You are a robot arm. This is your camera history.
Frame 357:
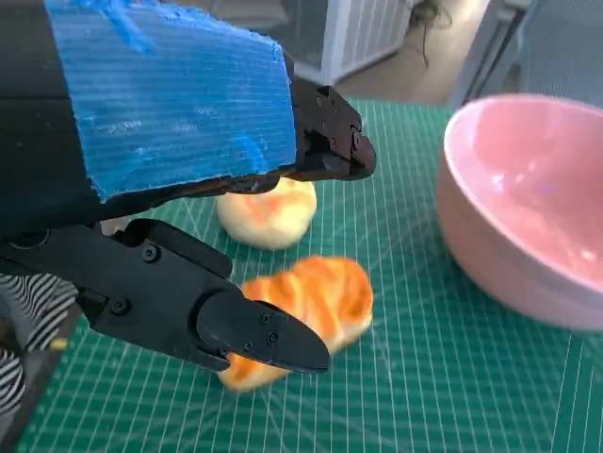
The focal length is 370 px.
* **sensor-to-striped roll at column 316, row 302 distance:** 22.2cm
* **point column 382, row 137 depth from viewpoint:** 41.7cm
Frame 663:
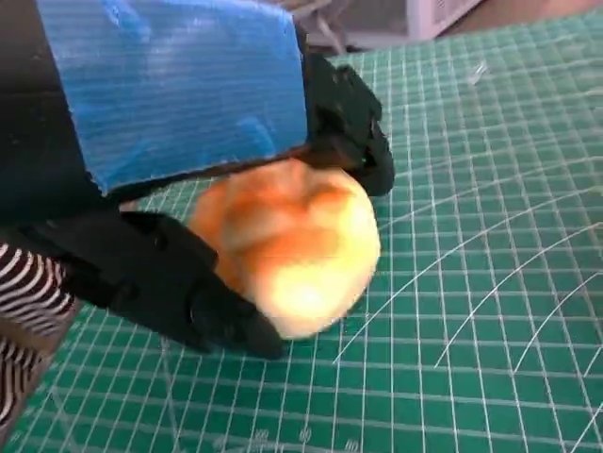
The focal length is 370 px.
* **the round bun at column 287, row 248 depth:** 12.4cm
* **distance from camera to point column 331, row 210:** 13.1cm
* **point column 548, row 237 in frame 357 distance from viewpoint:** 31.9cm
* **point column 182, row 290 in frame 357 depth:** 8.8cm
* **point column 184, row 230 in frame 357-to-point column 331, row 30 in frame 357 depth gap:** 114.7cm
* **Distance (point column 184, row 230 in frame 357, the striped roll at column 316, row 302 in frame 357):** 14.5cm
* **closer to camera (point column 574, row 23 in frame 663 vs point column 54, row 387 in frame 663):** point column 54, row 387 in frame 663
